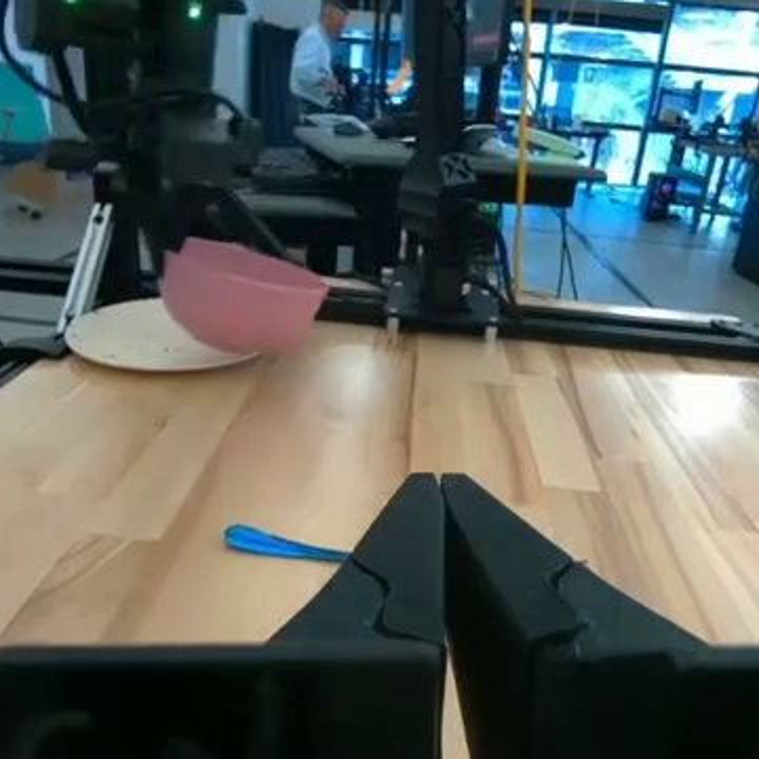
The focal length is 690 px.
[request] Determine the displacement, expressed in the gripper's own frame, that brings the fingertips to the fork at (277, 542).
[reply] left 7.2 cm, down 17.0 cm, forward 24.6 cm
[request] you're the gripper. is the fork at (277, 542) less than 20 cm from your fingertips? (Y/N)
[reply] N
